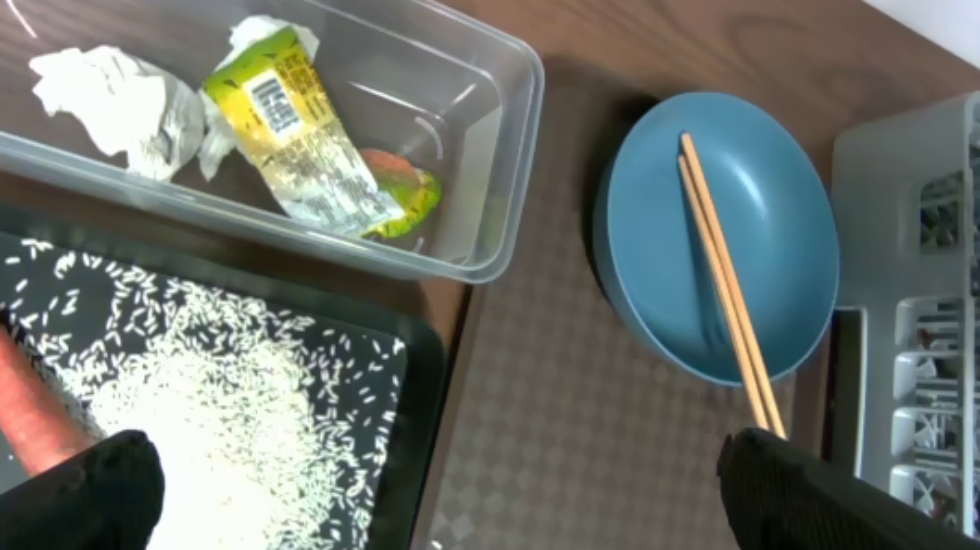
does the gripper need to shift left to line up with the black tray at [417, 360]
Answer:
yes
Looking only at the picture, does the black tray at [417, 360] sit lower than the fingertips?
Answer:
No.
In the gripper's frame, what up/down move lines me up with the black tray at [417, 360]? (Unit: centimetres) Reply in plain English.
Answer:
The gripper's vertical error to the black tray at [417, 360], expressed in its own frame, is 15.0cm down.
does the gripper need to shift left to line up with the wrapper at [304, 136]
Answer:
yes
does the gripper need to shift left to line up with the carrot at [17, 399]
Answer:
yes
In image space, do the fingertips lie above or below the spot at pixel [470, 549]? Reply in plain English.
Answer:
In the frame, the fingertips are above the spot at pixel [470, 549].
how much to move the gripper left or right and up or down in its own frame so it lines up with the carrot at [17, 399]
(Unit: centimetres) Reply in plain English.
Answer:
In the tool frame, pointing the fingers straight at the carrot at [17, 399] calls for a shift of 19.6cm left and 11.3cm down.
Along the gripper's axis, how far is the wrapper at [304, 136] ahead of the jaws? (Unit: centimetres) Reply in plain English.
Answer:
Ignoring sideways offset, the wrapper at [304, 136] is ahead of the fingertips along the gripper's axis by 23.8cm.
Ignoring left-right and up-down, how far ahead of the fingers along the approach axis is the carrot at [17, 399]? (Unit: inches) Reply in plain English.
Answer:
The gripper's remaining advance to be level with the carrot at [17, 399] is 5.8in.
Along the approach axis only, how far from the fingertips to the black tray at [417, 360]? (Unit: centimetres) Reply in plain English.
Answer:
Counting only the direction the gripper points, the black tray at [417, 360] is ahead of the jaw tips by 22.9cm.
